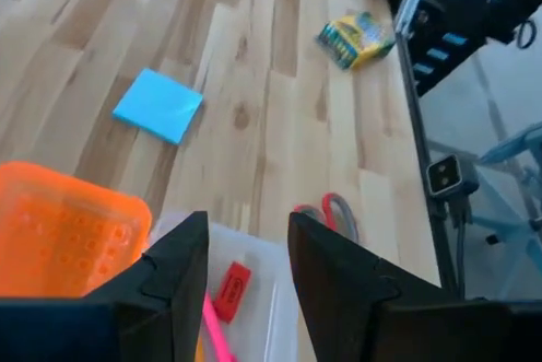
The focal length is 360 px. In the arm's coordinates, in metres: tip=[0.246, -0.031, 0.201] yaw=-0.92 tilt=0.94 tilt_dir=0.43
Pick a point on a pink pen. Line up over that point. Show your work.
Pink pen: pixel (221, 346)
Spot straight below the gripper: (160, 329)
Error right in the picture ≈ 0.050 m
Error up in the picture ≈ -0.012 m
Picture right, in the arm's axes = (cos(yaw), sin(yaw)) = (cos(-0.92), sin(-0.92)) = (0.606, -0.796)
Picture up, in the arm's axes = (-sin(yaw), cos(yaw)) = (0.796, 0.606)
Move = error right × picture right + error up × picture up = 0.050 × (0.606, -0.796) + (-0.012) × (0.796, 0.606) = (0.021, -0.047) m
New position = tip + move = (0.246, -0.031) + (0.021, -0.047) = (0.267, -0.078) m
Length of the move = √(0.021² + (-0.047)²) = 0.051 m
Lined up before the move (within 0.02 m)? 0.051 ≥ 0.02, so no
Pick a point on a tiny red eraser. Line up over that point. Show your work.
Tiny red eraser: pixel (235, 281)
Spot straight below the gripper: (160, 329)
Error right in the picture ≈ 0.062 m
Error up in the picture ≈ 0.041 m
Picture right, in the arm's axes = (cos(yaw), sin(yaw)) = (cos(-0.92), sin(-0.92)) = (0.606, -0.796)
Picture up, in the arm's axes = (-sin(yaw), cos(yaw)) = (0.796, 0.606)
Move = error right × picture right + error up × picture up = 0.062 × (0.606, -0.796) + 0.041 × (0.796, 0.606) = (0.070, -0.025) m
New position = tip + move = (0.246, -0.031) + (0.070, -0.025) = (0.316, -0.056) m
Length of the move = √(0.070² + (-0.025)²) = 0.074 m
Lined up before the move (within 0.02 m)? 0.074 ≥ 0.02, so no
